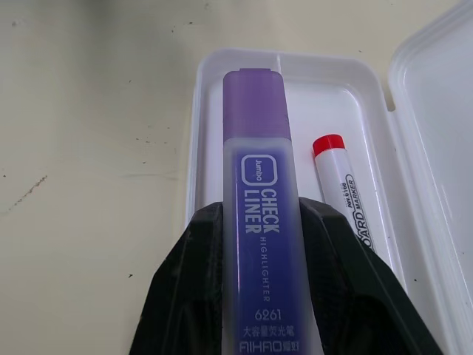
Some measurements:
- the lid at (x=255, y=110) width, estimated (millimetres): 24
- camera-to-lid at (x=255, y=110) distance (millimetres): 105
